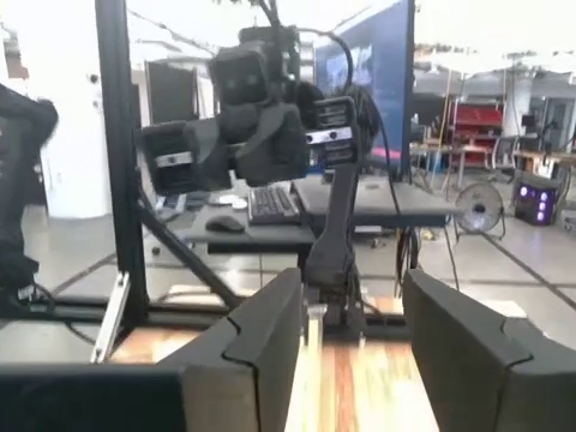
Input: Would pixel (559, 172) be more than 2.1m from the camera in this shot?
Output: Yes.
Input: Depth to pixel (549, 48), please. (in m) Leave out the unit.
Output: 4.57
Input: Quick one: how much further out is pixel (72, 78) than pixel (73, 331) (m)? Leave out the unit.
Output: 3.20
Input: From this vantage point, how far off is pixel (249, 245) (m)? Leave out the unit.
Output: 1.05
